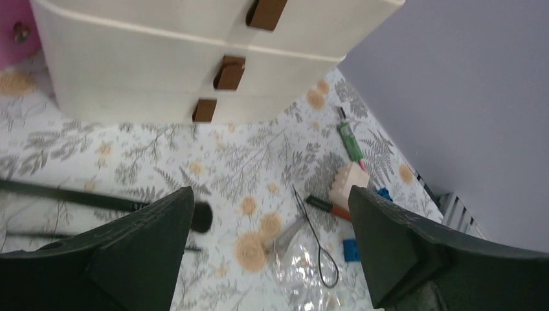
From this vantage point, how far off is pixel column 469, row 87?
50.1 centimeters.

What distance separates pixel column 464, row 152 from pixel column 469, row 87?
13.6 centimeters.

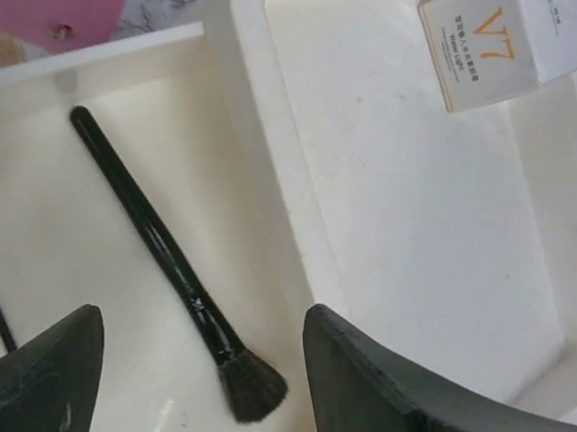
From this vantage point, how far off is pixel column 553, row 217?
34.1 centimeters.

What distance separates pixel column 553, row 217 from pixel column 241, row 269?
18.6 centimeters.

